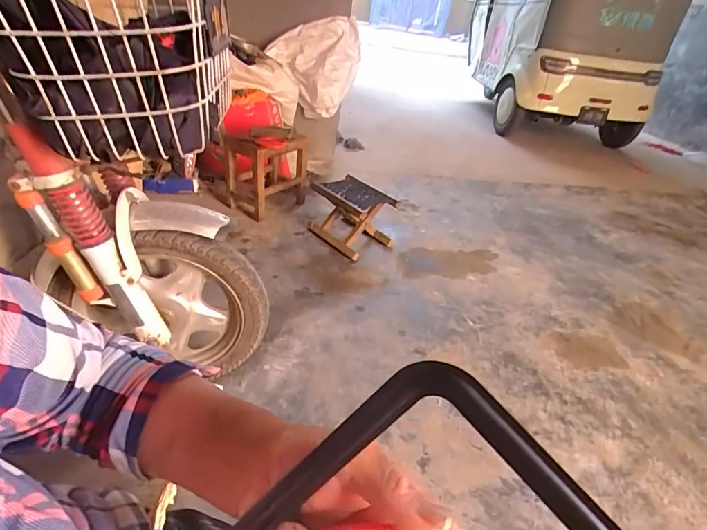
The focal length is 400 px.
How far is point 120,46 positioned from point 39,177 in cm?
25.3

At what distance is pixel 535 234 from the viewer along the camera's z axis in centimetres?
170.8

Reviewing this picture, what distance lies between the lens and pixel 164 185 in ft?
5.71

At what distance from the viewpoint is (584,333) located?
4.115ft

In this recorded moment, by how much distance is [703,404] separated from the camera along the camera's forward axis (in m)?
1.05

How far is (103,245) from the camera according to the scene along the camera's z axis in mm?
644

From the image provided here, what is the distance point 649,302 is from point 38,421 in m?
1.70

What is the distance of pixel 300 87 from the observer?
1949 mm

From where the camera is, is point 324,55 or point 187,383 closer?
point 187,383

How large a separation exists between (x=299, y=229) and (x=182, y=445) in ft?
4.37

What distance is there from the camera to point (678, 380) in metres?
1.12

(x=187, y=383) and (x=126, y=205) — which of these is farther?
(x=126, y=205)

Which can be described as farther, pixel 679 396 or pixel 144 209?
pixel 679 396

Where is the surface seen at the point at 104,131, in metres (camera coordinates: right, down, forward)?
(-0.313, -0.167, 0.509)

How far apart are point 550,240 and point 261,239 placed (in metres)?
1.18

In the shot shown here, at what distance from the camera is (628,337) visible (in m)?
1.26

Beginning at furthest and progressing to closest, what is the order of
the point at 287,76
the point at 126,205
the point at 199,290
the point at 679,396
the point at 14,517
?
1. the point at 287,76
2. the point at 679,396
3. the point at 199,290
4. the point at 126,205
5. the point at 14,517

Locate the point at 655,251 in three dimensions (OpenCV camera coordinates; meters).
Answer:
(1.272, -0.057, 1.706)

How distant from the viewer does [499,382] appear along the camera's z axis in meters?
1.05

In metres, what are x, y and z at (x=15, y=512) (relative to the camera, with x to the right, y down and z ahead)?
(-0.184, 0.135, 0.221)

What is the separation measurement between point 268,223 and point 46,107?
3.741 ft

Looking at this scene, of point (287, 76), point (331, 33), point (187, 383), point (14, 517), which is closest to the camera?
point (14, 517)

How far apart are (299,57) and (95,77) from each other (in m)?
1.76
